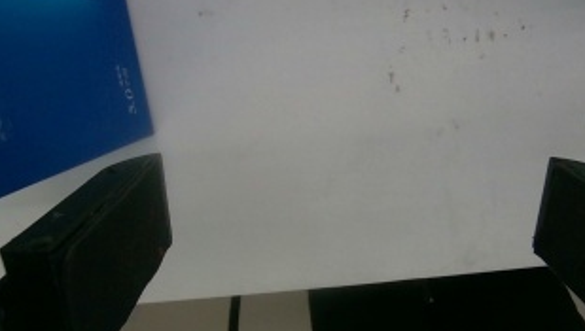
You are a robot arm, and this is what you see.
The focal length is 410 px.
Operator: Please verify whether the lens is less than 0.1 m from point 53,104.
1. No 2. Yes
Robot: 1. No
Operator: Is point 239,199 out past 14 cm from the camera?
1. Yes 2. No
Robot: 1. Yes
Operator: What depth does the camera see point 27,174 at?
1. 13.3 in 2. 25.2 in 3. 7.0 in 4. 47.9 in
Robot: 3. 7.0 in
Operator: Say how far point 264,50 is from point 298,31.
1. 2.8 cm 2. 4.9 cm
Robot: 1. 2.8 cm
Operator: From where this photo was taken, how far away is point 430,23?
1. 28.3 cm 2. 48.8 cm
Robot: 1. 28.3 cm
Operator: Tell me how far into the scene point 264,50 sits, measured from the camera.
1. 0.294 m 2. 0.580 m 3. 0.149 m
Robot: 1. 0.294 m
